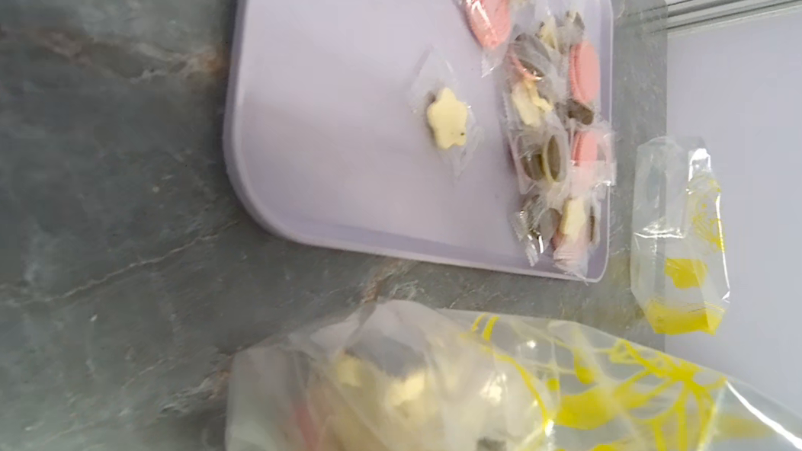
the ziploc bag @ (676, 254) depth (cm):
54.1
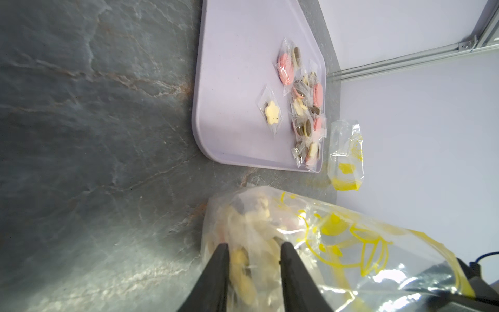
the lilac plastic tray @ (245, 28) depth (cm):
20.0
